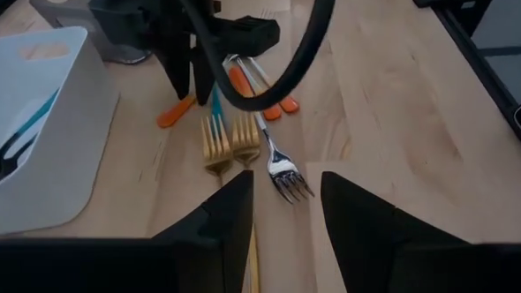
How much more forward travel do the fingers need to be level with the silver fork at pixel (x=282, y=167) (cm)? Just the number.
14.3
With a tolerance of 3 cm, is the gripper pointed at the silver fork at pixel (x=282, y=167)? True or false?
False
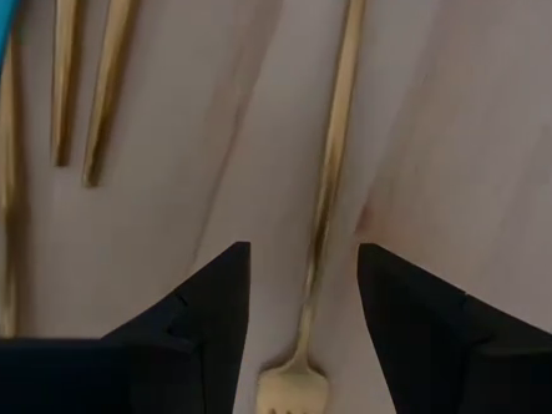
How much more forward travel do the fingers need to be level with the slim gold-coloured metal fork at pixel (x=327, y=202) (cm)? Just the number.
2.5
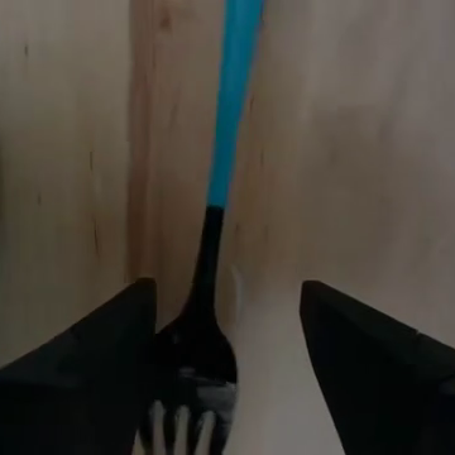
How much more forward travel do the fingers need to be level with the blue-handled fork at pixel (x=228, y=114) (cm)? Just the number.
1.6
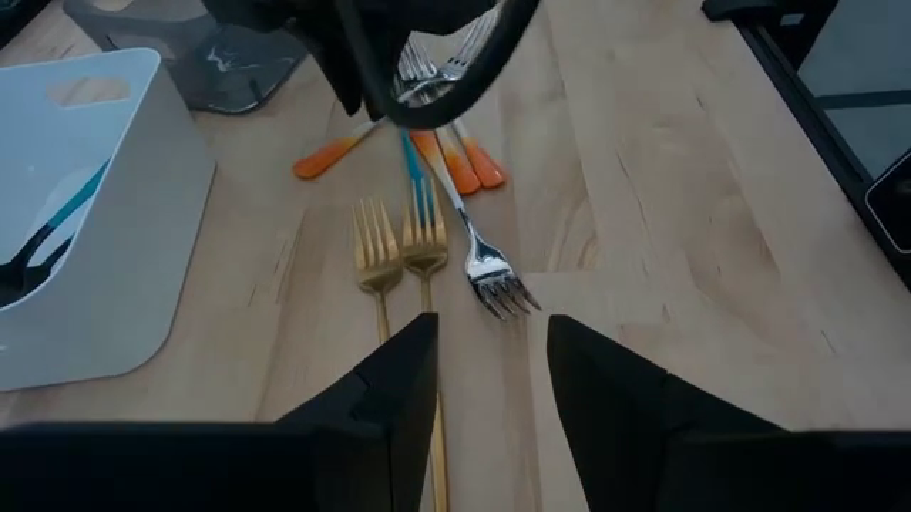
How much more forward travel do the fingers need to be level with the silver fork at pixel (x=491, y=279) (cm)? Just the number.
14.5
